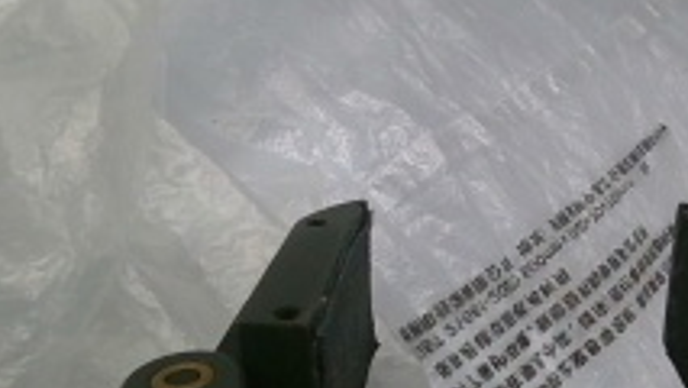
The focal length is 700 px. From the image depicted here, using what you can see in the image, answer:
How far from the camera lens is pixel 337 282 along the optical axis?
0.083 metres

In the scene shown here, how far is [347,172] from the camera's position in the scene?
0.146m

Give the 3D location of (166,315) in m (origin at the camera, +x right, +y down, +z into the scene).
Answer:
(-0.030, 0.021, 0.126)

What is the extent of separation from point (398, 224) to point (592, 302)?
0.046m

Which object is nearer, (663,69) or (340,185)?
(340,185)

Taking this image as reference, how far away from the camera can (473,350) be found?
0.134 meters

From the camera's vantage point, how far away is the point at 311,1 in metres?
0.166

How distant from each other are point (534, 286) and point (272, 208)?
5.6 cm

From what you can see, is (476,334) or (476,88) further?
(476,88)

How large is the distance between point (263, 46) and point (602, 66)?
89mm

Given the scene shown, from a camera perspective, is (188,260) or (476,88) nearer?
(188,260)

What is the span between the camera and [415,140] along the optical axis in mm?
154

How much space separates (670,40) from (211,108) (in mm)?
132

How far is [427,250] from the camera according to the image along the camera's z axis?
14.2 centimetres

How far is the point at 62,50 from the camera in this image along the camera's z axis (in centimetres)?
14.6

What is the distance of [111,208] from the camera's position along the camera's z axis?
0.437 ft

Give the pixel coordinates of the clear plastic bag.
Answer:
(256,105)

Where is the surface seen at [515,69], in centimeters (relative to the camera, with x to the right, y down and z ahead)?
(4.3, -3.1, 17.3)
